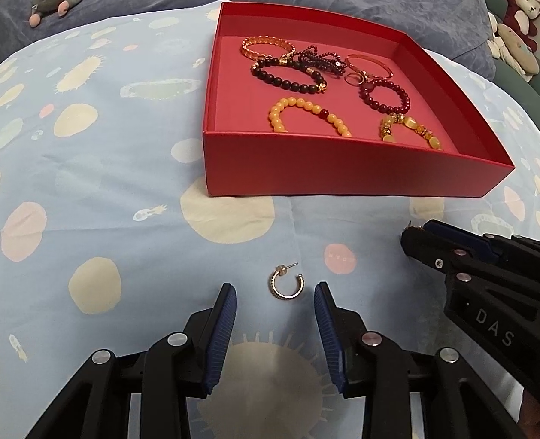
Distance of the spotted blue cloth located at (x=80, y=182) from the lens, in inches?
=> That's 5.7 in.
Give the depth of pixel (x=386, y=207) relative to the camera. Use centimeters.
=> I'd estimate 16.7 cm.
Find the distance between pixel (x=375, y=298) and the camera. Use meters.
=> About 0.136 m.
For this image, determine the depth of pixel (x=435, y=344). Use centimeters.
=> I'd estimate 12.5 cm.
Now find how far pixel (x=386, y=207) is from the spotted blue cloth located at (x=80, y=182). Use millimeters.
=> Just about 210 mm.
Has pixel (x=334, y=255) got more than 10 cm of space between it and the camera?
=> Yes
